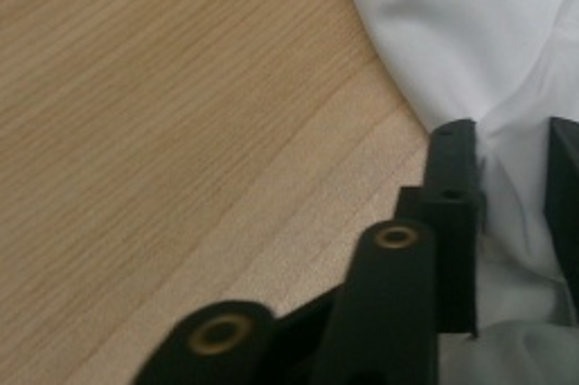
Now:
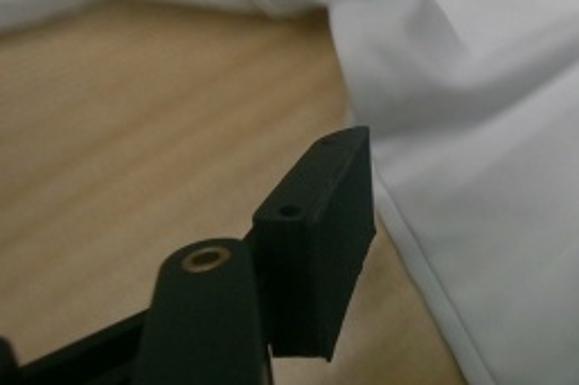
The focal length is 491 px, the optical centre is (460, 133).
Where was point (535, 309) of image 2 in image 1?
out of view
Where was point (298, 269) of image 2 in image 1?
on the gripper
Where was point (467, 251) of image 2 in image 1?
out of view
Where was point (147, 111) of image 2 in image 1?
out of view
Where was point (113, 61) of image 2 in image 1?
out of view
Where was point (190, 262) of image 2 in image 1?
on the gripper
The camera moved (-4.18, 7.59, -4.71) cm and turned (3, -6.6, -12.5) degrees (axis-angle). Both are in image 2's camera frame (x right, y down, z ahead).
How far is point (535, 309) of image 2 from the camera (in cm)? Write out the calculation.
Match in image 1: out of view, so can't triangulate
Depth by eye ≈ 12.0 cm
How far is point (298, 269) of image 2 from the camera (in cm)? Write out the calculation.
Match in image 1: it moves with the camera, so can't triangulate
Depth by eye ≈ 6.7 cm
